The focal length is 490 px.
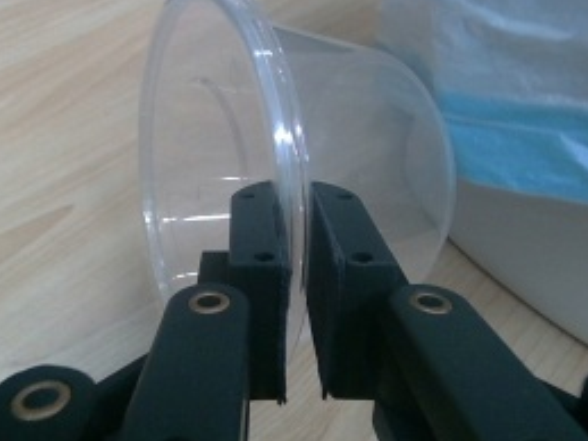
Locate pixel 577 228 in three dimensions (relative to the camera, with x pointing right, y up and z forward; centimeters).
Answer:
(10.0, -0.3, 18.6)

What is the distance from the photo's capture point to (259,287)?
0.268ft

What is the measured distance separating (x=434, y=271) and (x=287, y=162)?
0.152m

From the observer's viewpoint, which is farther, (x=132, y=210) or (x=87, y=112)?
(x=87, y=112)

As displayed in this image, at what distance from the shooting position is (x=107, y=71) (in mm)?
276

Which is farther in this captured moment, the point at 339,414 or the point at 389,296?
the point at 339,414

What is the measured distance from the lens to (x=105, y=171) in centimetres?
23.7

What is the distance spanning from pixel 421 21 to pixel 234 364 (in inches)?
5.66

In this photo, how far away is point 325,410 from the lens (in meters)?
0.192

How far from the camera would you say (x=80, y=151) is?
24.1 cm

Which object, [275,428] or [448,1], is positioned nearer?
[448,1]

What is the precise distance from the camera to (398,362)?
7.2 centimetres

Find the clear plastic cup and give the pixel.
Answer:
(298, 153)

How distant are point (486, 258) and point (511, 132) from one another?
88 mm

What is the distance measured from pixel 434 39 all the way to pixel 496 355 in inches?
4.78

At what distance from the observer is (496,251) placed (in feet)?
0.726

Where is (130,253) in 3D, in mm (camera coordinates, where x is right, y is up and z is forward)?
(-73, -15, 215)

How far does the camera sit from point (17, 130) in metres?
0.242
